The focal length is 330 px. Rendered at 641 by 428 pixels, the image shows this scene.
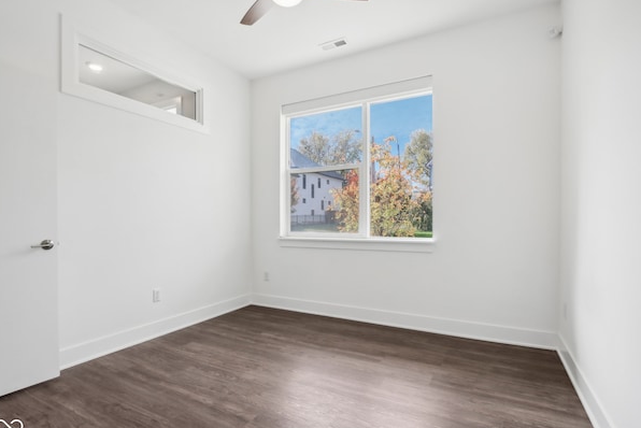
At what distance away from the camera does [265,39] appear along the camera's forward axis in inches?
130

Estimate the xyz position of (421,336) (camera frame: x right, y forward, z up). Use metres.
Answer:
(0.94, 3.06, -1.14)

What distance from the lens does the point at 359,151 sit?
12.1 ft

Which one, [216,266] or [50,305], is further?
[216,266]

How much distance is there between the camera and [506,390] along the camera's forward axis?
2047 millimetres

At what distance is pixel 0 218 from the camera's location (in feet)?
6.62

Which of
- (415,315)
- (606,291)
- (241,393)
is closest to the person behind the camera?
(606,291)

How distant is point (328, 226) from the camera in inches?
153

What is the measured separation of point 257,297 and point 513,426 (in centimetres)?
310

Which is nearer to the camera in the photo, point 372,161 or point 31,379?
point 31,379

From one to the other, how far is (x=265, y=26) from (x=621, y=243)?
309 centimetres

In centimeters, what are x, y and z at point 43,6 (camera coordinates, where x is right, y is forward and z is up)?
(-193, 234, 144)

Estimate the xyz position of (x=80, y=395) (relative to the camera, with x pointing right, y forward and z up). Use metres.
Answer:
(-1.47, 2.01, -1.11)

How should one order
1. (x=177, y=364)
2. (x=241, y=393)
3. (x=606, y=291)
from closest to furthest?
(x=606, y=291) < (x=241, y=393) < (x=177, y=364)

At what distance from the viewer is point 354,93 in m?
3.63

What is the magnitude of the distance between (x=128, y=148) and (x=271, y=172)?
1645 millimetres

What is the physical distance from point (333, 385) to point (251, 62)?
3426 millimetres

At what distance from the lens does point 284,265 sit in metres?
4.02

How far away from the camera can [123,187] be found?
283 centimetres

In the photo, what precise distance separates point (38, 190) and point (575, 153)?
359 centimetres

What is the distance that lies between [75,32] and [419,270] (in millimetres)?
3478

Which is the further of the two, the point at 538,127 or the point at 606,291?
the point at 538,127

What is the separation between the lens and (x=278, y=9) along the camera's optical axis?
2.84 metres
